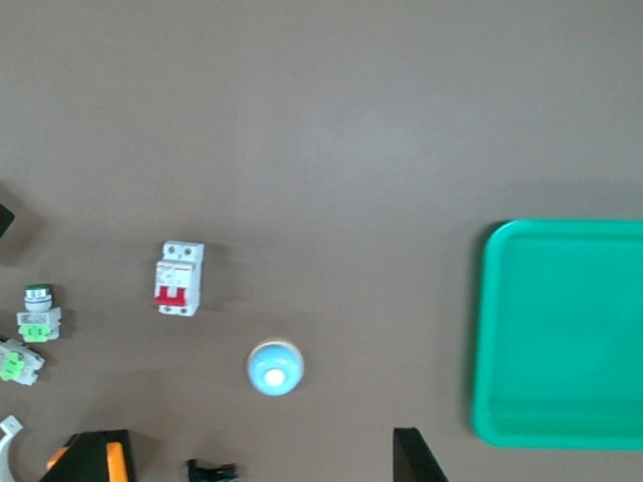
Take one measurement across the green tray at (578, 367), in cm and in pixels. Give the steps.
True span ≈ 26.4 cm
Edges: (576, 447), (581, 221)
Apparent span = √((581 - 576)² + (447 - 221)²) = 226 px
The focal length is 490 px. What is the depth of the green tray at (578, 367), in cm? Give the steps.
Depth = focal length · true span / apparent span = 490 · 26.4 / 226 = 57.2 cm
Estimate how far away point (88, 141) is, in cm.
54.6
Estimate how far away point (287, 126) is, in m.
0.539
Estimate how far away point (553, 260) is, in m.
0.553
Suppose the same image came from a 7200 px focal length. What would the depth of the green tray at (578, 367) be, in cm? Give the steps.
Depth = focal length · true span / apparent span = 7200 · 26.4 / 226 = 841.1 cm
